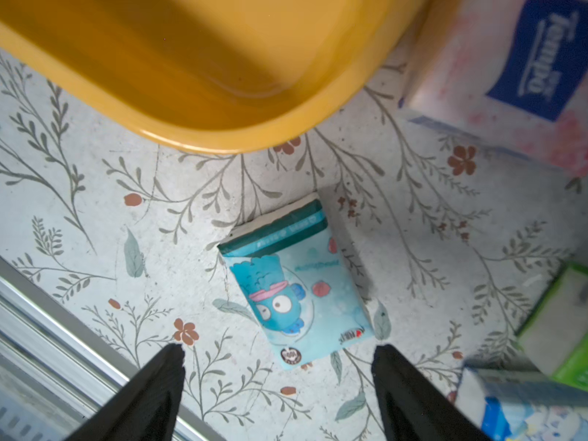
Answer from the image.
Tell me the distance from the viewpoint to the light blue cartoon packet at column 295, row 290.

11.7 cm

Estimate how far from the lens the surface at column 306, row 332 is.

12.4 cm

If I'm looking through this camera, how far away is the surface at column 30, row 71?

11.7 cm

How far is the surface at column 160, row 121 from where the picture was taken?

6.1 cm

